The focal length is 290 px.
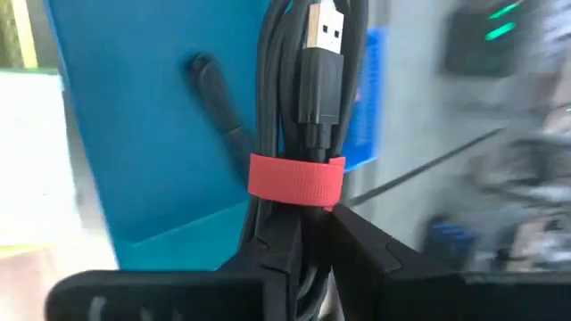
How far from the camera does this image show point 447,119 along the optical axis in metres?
2.414

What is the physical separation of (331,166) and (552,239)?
2928 mm

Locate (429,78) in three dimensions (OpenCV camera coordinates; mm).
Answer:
(1023, -607, 2068)

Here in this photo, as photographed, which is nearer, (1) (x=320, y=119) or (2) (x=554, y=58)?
(1) (x=320, y=119)

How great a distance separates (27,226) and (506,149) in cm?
314.8

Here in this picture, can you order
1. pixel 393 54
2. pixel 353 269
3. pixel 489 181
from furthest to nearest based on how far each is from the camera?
pixel 489 181
pixel 393 54
pixel 353 269

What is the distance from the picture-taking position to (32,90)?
12.8 cm

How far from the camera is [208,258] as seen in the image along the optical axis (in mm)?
240

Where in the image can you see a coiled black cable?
(294, 80)

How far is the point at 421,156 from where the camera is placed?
2256 mm

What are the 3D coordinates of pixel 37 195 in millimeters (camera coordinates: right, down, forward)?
(-124, 16, 143)

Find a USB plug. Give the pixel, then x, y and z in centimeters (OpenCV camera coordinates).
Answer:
(323, 32), at (1.1, -3.8, 8.3)

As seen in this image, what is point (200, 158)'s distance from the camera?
0.273m

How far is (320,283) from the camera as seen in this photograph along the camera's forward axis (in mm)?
93

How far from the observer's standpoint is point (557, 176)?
7.393 ft

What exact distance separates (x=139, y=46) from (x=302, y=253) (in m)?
0.209

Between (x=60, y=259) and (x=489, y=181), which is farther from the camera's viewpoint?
(x=489, y=181)

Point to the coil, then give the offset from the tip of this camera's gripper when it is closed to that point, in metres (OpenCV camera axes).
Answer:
[307,226], offset (-0.004, 0.001, -0.019)

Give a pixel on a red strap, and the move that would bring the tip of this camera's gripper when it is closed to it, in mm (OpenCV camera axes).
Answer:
(294, 178), offset (-8, -14, -25)

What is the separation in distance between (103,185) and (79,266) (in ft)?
0.221

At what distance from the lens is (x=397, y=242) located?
0.073m
